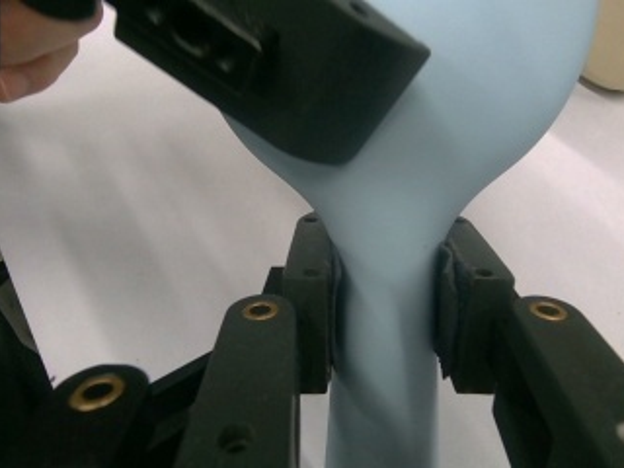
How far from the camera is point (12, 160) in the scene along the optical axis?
22.6cm

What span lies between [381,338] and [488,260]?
26mm

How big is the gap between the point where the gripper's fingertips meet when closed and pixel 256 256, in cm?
8.6

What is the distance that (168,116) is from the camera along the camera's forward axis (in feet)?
0.782

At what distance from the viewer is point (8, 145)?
9.16 inches

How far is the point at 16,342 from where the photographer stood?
27.3cm

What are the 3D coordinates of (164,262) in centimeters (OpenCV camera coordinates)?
(-6.3, 1.2, 18.8)

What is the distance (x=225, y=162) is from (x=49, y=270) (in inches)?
3.54

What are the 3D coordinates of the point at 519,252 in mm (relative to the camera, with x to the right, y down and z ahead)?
(92, 8, 180)

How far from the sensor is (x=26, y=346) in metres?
0.273

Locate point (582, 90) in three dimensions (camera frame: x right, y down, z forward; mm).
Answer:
(159, -84, 236)

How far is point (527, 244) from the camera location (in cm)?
18.2

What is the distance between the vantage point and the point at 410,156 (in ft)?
0.230

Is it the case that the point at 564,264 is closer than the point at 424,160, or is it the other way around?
the point at 424,160

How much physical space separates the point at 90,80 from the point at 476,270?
26.3 cm

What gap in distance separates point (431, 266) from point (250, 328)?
3.9cm

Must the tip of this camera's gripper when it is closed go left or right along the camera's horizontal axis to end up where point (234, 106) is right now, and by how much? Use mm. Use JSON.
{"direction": "left", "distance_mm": 28}

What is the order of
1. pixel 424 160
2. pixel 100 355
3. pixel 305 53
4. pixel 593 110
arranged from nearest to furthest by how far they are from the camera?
pixel 305 53 → pixel 424 160 → pixel 100 355 → pixel 593 110

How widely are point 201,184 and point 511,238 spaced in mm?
148

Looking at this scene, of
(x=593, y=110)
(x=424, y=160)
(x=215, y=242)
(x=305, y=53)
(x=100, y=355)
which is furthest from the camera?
(x=593, y=110)

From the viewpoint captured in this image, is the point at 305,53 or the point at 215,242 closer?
the point at 305,53

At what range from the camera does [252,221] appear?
197 millimetres

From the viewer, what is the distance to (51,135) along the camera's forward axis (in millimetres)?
235

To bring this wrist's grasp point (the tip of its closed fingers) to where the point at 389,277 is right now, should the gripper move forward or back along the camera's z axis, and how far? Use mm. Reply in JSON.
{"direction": "back", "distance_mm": 30}

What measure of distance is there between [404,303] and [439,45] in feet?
0.154

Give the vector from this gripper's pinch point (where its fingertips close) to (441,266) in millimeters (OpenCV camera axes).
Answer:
(8, 0, -29)

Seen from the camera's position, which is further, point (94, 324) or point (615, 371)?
point (94, 324)
